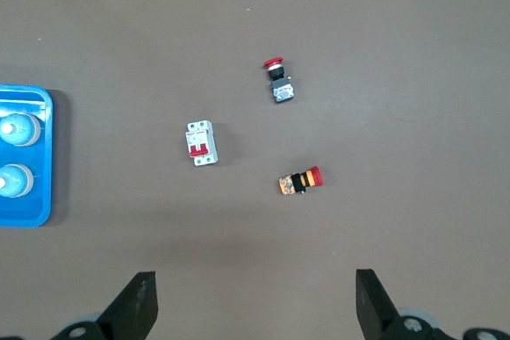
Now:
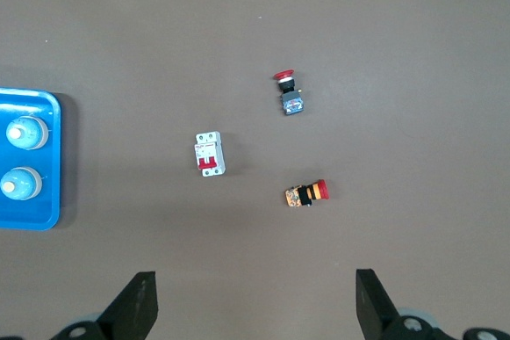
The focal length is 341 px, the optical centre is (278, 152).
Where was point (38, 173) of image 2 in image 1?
[29, 170]
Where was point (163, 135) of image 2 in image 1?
[155, 127]
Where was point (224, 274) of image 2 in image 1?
[219, 268]
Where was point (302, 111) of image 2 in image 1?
[292, 98]
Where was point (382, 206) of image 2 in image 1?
[377, 192]
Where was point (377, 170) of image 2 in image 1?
[369, 154]
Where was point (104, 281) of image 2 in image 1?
[96, 280]
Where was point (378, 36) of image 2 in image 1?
[364, 23]
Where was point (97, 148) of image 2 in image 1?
[90, 142]
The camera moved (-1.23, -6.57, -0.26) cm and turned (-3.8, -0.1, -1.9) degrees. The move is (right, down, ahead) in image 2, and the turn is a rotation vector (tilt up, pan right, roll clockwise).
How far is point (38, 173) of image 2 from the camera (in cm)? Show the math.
In image 1: (29, 170)
Lens distortion: small
Without the rotation = (29, 170) rotated by (3.8, 0.1, 1.9) degrees = (30, 139)
Disparity in y = 139 − 173 = -34 px
Pixels from centre = 139 − 152 = -13 px
Depth = (focal length × move down − pixels from centre × move ahead) ÷ disparity = (341 × (-6.57) − (-13) × (-0.26)) ÷ (-34) = (-2240.37 − 3.38) ÷ (-34) = -2243.75 ÷ (-34) = 66.0 cm
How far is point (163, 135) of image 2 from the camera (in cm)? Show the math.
In image 1: (155, 127)
Lens distortion: small
Without the rotation = (155, 127) rotated by (3.8, 0.1, 1.9) degrees = (156, 100)
Disparity in y = 100 − 135 = -35 px
Pixels from centre = 100 − 152 = -52 px
Depth = (focal length × move down − pixels from centre × move ahead) ÷ disparity = (341 × (-6.57) − (-52) × (-0.26)) ÷ (-35) = (-2240.37 − 13.52) ÷ (-35) = -2253.89 ÷ (-35) = 64.4 cm
